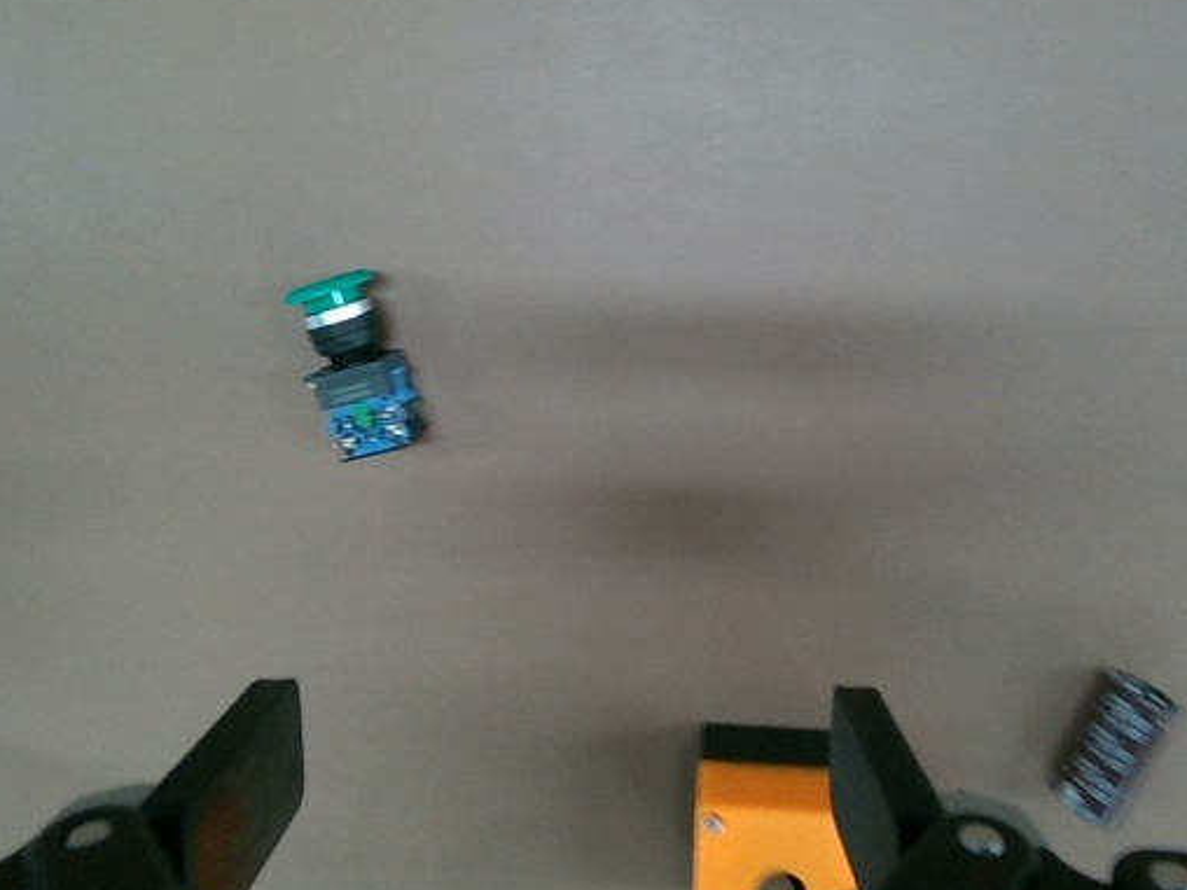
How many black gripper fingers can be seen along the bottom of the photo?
Two black gripper fingers can be seen.
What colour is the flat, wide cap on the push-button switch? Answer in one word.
Green
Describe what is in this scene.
A plain, greyish surface holds a few electrical-looking parts, seen from above by a camera with gripper fingers at the bottom edge. A push-button switch lies left of centre, an orange and black object is partly hidden behind the right finger, and a dark cylinder with pale markings is at the lower right.
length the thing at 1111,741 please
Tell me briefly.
6.8 cm end to end.
